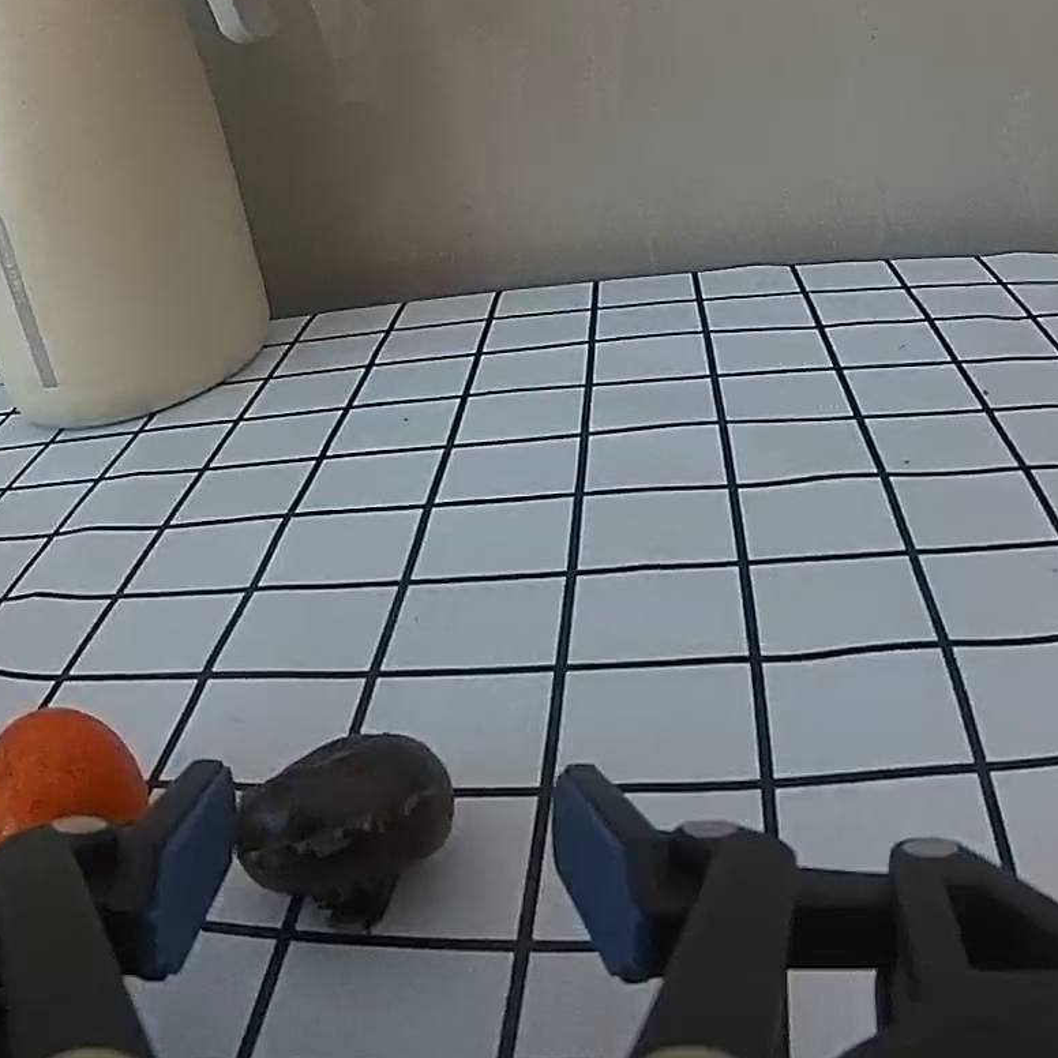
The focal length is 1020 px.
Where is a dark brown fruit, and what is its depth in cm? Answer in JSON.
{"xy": [345, 825], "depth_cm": 17.5}
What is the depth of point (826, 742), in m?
0.20
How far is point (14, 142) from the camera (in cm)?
37.1
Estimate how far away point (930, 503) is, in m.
0.26
